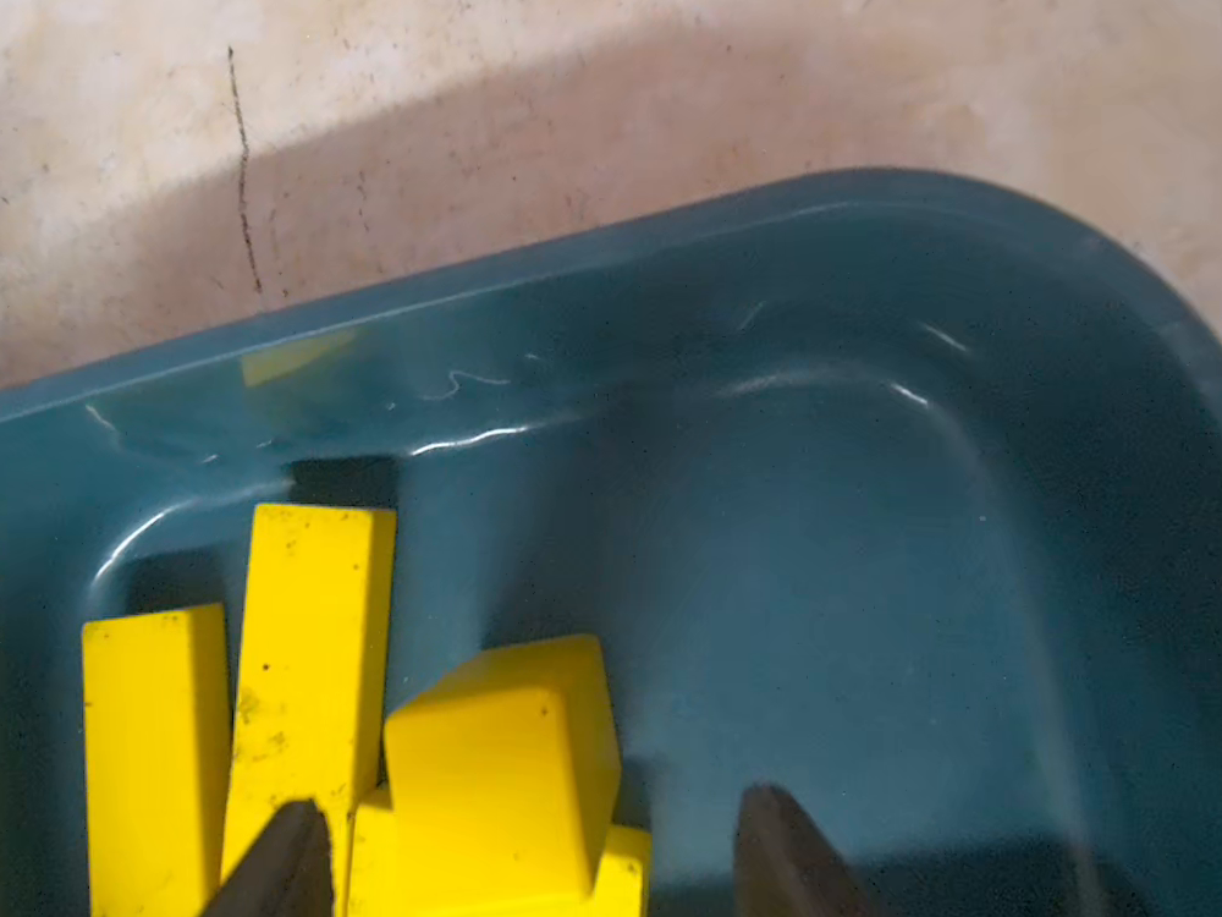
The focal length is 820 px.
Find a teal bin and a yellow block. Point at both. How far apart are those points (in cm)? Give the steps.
Teal bin: pixel (837, 435), depth ≈ 17.0 cm
Yellow block: pixel (153, 660), depth ≈ 18.8 cm
Gap across the image ≈ 15.7 cm
Depth gap = 18.8 - 17.0 = 1.8 cm
Straight-line distance = sqrt(gap across the image^2 + depth gap^2) = sqrt(15.7^2 + 1.8^2) = 15.8 cm
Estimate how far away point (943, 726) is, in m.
0.16
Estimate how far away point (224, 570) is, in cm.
20.0
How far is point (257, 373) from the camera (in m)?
0.14
